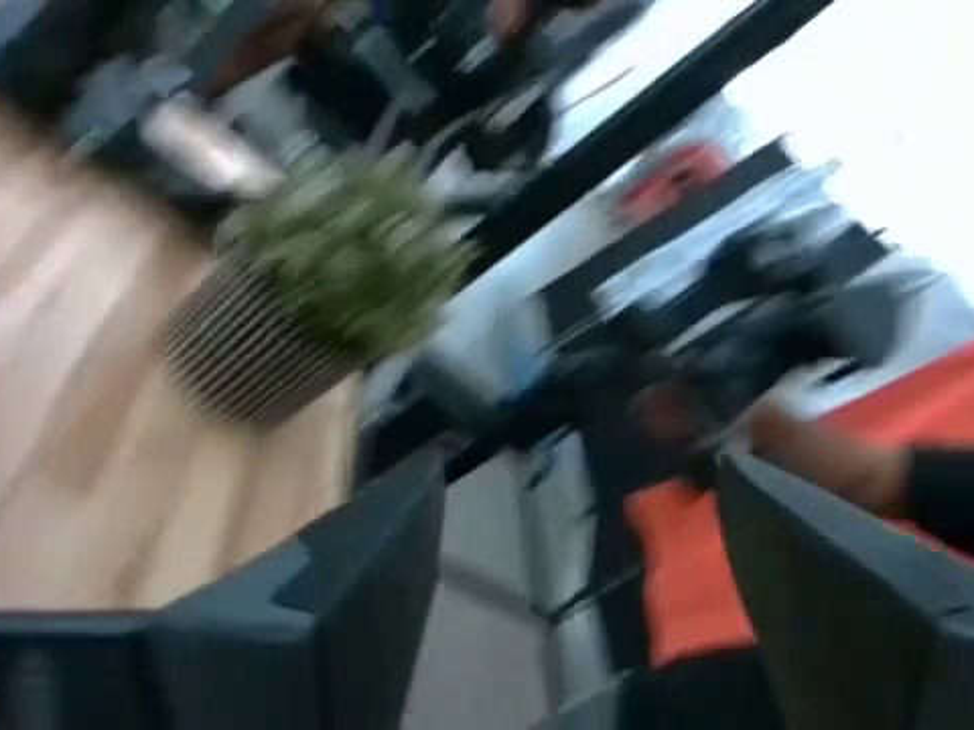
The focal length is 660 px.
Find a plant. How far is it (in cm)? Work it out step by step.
Position in the image: (348, 236)
Edges: (288, 173), (437, 323)
Size in the image = √((437 - 288)² + (323 - 173)²) = 211 px
True size ≈ 15.1 cm
Distance = focal length × true size / size in the image = 660 × 15.1 / 211 = 47.2 cm
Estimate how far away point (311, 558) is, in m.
0.07
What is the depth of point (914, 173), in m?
2.69
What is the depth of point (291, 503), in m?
0.53
